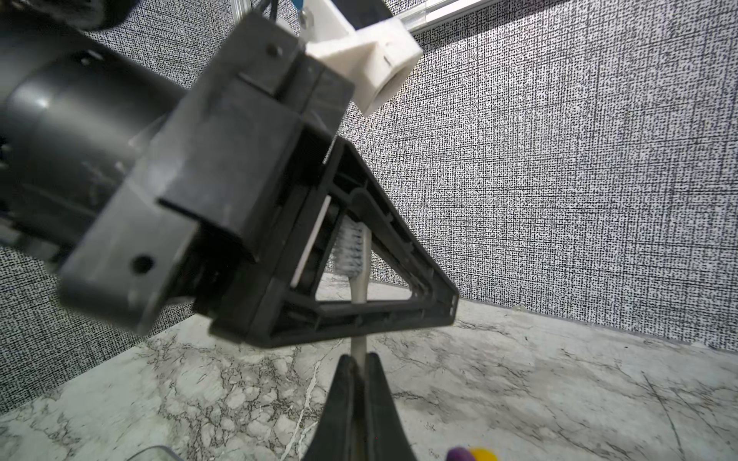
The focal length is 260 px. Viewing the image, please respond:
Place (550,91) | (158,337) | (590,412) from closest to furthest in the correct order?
(590,412) → (550,91) → (158,337)

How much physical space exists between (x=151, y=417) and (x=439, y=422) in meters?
0.366

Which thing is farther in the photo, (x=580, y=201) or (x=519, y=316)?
(x=519, y=316)

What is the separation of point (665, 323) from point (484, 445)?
30.9 cm

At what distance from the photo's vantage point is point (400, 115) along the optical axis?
51.1cm

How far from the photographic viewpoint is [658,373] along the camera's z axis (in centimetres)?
29.9

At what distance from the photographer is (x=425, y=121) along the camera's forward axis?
19.11 inches

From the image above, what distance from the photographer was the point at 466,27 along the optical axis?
1.360 feet

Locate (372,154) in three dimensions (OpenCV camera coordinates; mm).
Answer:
(29, -144, 570)

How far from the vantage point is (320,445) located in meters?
0.058

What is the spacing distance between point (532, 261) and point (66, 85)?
517mm

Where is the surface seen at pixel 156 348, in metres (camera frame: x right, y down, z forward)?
(-0.382, 0.219, 0.485)

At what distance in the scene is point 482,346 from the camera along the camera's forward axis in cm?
37.7

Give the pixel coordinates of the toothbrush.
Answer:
(358, 289)

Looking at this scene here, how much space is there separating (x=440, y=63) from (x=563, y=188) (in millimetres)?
276

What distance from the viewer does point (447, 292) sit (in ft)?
0.343

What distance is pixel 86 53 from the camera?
70 millimetres

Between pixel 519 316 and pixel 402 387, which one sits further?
pixel 519 316
